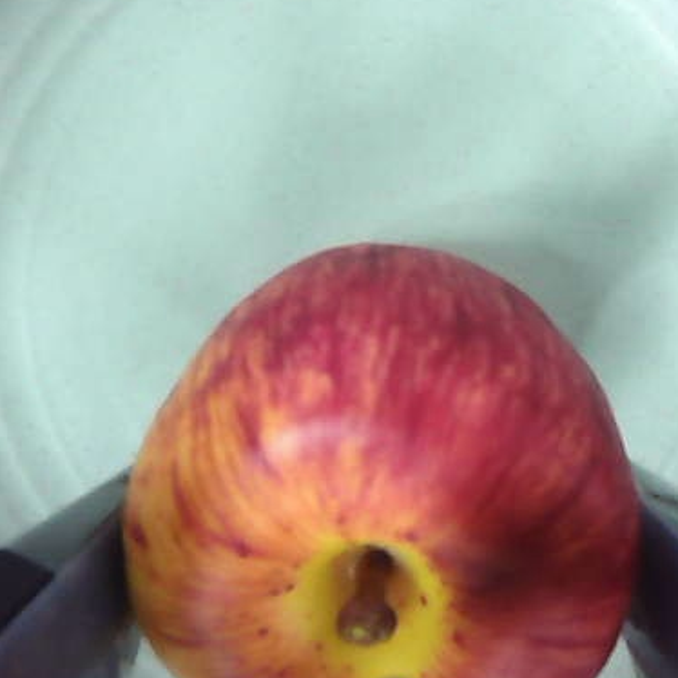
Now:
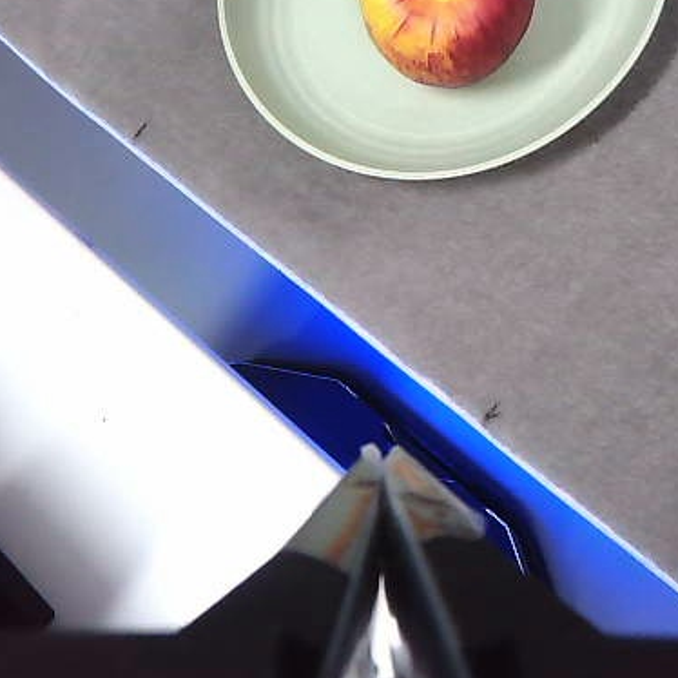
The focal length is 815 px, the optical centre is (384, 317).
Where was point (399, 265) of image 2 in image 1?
out of view
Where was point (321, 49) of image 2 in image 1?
[84, 369]
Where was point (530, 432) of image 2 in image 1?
out of view
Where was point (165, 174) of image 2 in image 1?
out of view
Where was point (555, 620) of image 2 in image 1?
on the gripper
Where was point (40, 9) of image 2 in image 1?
out of view
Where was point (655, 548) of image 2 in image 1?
out of view
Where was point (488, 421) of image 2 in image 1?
out of view
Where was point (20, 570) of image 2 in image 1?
out of view
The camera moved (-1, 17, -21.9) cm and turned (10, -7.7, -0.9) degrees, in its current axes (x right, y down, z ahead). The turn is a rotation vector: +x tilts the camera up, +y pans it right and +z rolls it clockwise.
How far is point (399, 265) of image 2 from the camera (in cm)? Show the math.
In image 1: out of view, so can't triangulate
Depth by eye ≈ 36.4 cm
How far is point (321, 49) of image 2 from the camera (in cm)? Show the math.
In image 1: (84, 369)
Lens distortion: small
With the camera's turn undone = (84, 369) rotated by (-10, 7.7, 0.9) degrees = (196, 506)
Parallax in y = 506 − 49 = 457 px
Pixels from centre = 506 − 317 = 189 px
Depth = (focal length × move down − pixels from centre × move ahead) ÷ parallax = (815 × 17 − 189 × (-21.9)) ÷ 457 = (13855 − (-4139.1)) ÷ 457 = 17994.1 ÷ 457 = 39.4 cm
